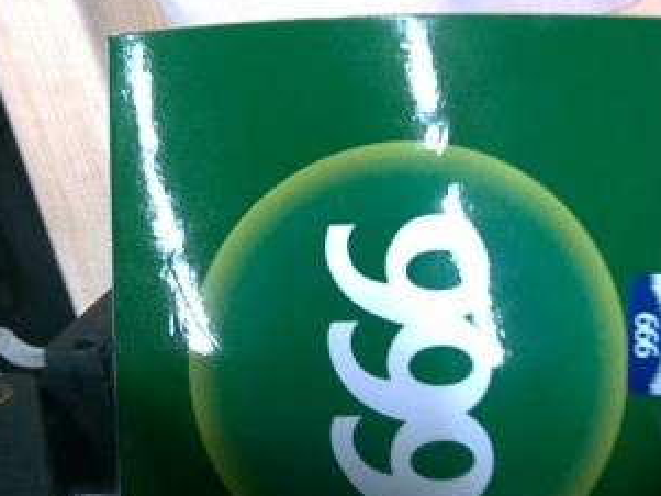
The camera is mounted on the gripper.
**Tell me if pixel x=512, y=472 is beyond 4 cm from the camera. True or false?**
true

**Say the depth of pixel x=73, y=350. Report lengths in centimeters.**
About 7.0 cm from the camera.

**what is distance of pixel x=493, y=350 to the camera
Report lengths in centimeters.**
It's roughly 6.3 cm from the lens.

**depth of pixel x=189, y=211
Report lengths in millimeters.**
The depth is 64 mm.

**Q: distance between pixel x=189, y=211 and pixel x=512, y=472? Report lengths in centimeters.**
My estimate is 5.6 cm.

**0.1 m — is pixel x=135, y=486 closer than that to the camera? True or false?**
true

